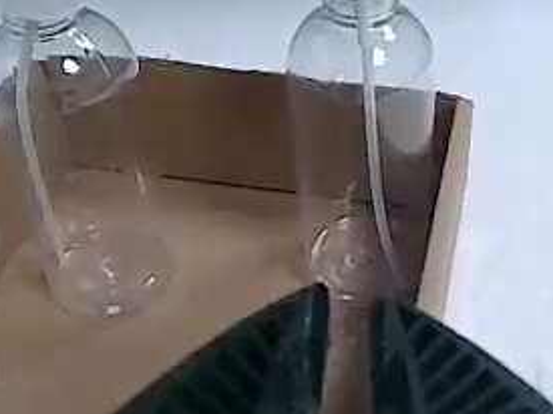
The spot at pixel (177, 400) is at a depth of eleven centimetres.
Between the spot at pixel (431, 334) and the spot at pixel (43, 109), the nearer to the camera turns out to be the spot at pixel (431, 334).
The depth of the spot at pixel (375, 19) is twenty-three centimetres.
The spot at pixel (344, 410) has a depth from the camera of twenty-seven centimetres.
